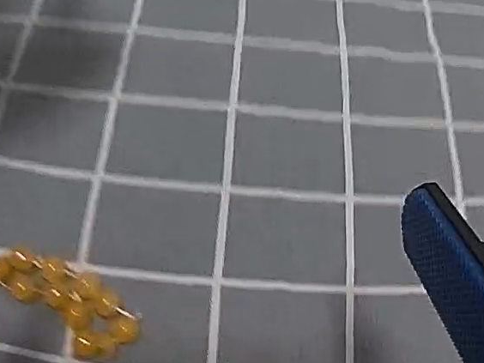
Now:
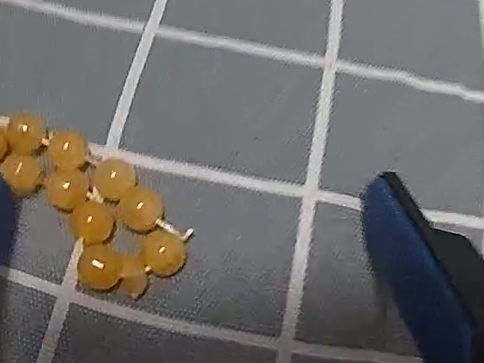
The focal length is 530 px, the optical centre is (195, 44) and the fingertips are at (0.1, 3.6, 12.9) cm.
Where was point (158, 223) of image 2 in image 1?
[118, 310]
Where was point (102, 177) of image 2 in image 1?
[78, 284]
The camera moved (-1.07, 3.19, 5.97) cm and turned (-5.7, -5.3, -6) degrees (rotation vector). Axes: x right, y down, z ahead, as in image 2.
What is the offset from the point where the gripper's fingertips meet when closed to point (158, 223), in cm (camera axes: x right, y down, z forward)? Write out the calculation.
In image 1: (118, 310)
Lens distortion: too large to triangulate
Depth by eye ≈ 11.4 cm
Right of the camera = (x - centre x) * depth / focal length = (158 - 195) * 11.4 / 530 = -0.8 cm
Down from the camera = (y - centre y) * depth / focal length = (223 - 44) * 11.4 / 530 = 3.9 cm
Offset = (right, down, depth) - fingertips = (-0.8, 3.9, 11.4) - (0.1, 3.6, 12.9) = (-0.9, 0.3, -1.5) cm
Between the fingers? yes
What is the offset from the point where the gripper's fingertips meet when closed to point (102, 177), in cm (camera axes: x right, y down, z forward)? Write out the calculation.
In image 1: (78, 284)
Lens distortion: too large to triangulate
Depth by eye ≈ 12.0 cm
Right of the camera = (x - centre x) * depth / focal length = (102 - 195) * 12.0 / 530 = -2.1 cm
Down from the camera = (y - centre y) * depth / focal length = (177 - 44) * 12.0 / 530 = 3.0 cm
Offset = (right, down, depth) - fingertips = (-2.1, 3.0, 12.0) - (0.1, 3.6, 12.9) = (-2.2, -0.6, -0.9) cm
Between the fingers? maybe
